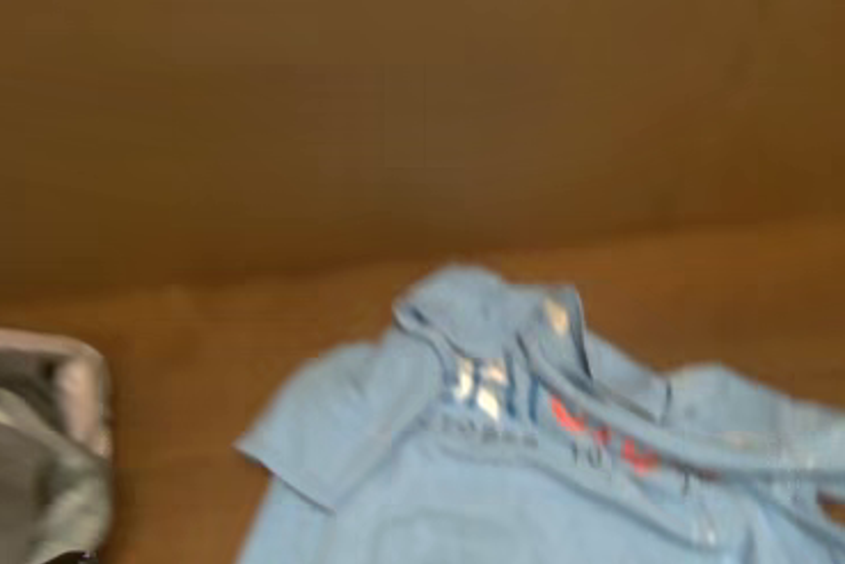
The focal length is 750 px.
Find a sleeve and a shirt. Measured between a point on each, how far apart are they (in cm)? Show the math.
Sleeve: pixel (351, 402), depth ≈ 59.9 cm
Shirt: pixel (543, 555), depth ≈ 55.0 cm
Gap across the image ≈ 18.5 cm
Depth gap = 59.9 − 55.0 = 4.9 cm
Straight-line distance = √(gap across the image² + depth gap²) = √(18.5² + 4.9²) = 19.1 cm
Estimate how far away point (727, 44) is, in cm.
49.6
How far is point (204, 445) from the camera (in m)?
0.579
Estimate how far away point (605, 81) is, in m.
0.508
